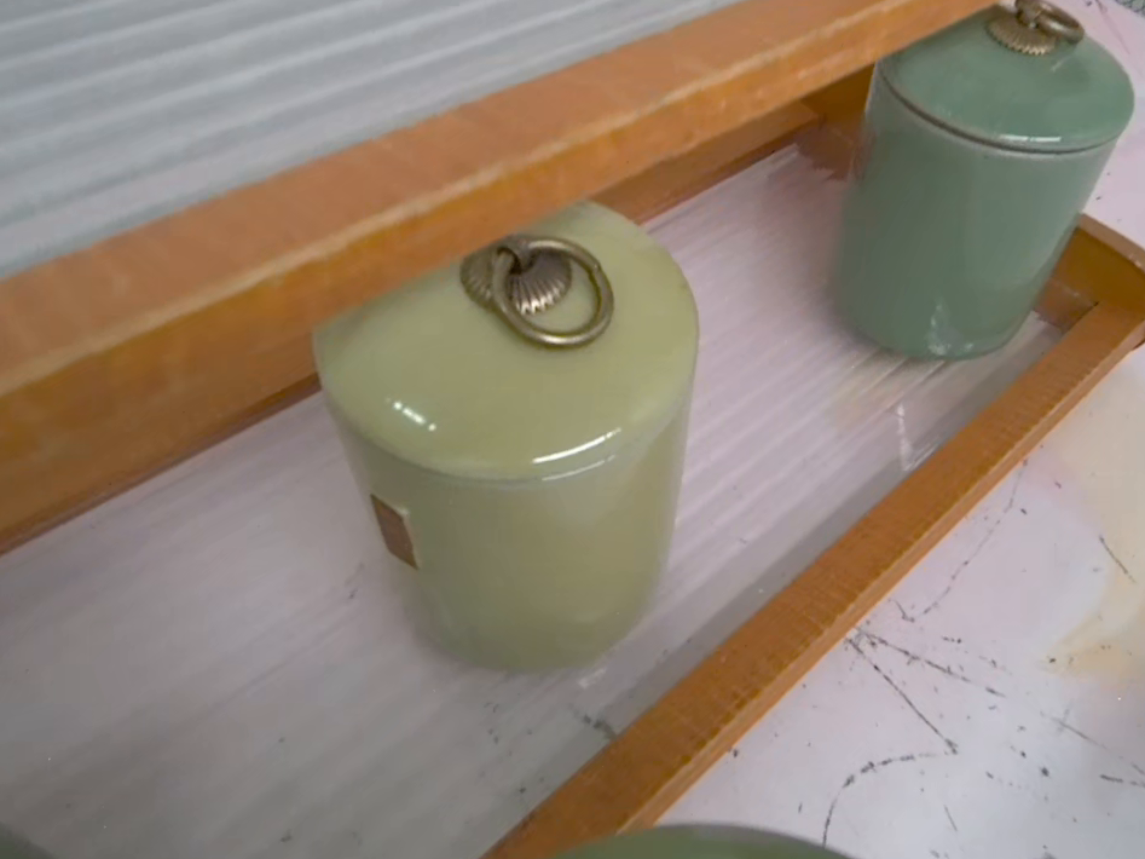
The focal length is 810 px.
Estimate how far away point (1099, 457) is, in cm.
30.2
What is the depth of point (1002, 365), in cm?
32.2
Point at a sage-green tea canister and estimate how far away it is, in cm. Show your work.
Position in the image: (996, 114)
Endpoints: (863, 122), (1073, 229)
Size in pixels = sqrt((1073 - 863)^2 + (229 - 122)^2) = 236 px
Actual size ≈ 7.4 cm
Distance from the camera = focal length * actual size / size in pixels = 810 * 7.4 / 236 = 25.4 cm
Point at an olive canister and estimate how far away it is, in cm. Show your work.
Position in the image: (513, 381)
Endpoints: (380, 529), (692, 379)
Size in pixels = sqrt((692 - 380)^2 + (529 - 379)^2) = 346 px
Actual size ≈ 7.0 cm
Distance from the camera = focal length * actual size / size in pixels = 810 * 7.0 / 346 = 16.4 cm
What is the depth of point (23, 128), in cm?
10.7
